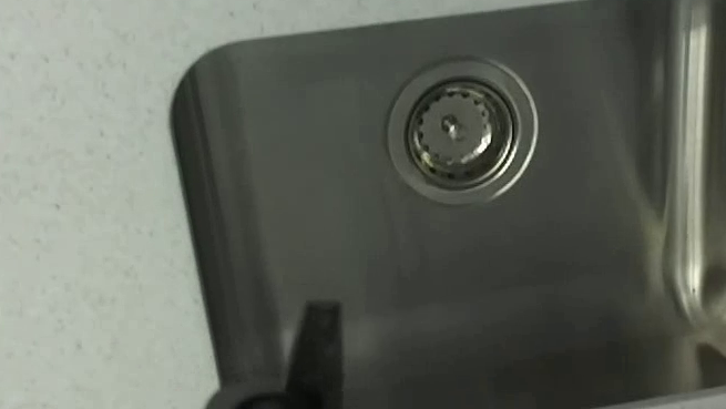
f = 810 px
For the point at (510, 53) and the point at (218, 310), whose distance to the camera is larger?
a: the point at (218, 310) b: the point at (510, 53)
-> b
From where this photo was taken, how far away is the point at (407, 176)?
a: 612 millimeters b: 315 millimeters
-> a
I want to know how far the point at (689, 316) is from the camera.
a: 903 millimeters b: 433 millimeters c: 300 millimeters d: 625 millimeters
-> d
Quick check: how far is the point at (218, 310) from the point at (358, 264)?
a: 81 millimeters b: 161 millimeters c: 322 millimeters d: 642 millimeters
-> b
